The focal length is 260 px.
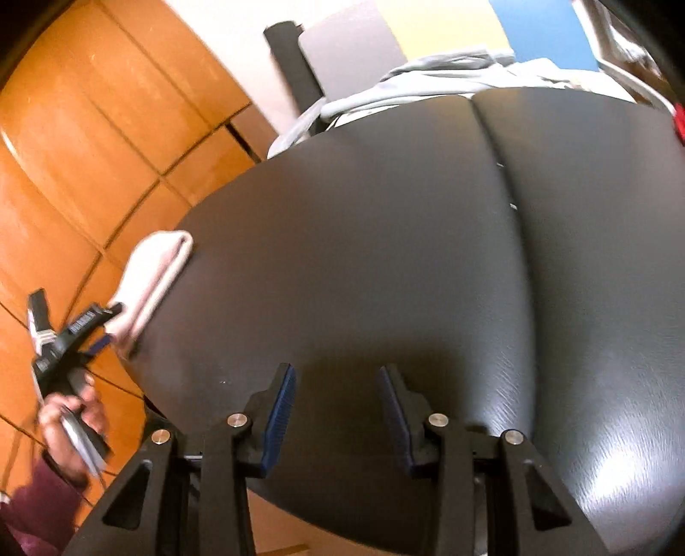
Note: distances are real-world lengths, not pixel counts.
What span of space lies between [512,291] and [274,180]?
434 millimetres

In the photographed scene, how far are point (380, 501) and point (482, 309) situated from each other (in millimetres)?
117

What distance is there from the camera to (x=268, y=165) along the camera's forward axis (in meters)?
0.532

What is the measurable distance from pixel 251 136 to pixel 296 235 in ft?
4.140

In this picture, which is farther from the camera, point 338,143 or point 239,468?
point 338,143

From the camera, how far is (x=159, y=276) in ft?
1.358

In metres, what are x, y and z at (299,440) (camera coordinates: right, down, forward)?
(-0.023, 0.088, 0.148)

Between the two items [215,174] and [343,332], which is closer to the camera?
[343,332]

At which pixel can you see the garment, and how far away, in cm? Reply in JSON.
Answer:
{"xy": [150, 278], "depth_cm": 40.5}

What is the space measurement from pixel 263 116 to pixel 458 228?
60.61 inches

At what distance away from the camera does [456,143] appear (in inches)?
9.29

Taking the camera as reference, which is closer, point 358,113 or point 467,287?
point 467,287

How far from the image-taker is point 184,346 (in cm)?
28.9

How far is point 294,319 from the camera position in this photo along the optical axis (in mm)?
210

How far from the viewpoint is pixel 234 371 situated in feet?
0.705

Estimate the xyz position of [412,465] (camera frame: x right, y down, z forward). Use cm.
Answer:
(2.2, 4.8, 6.4)

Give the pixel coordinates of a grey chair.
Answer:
(343, 56)

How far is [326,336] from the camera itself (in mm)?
184

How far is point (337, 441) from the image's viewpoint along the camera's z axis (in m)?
0.136
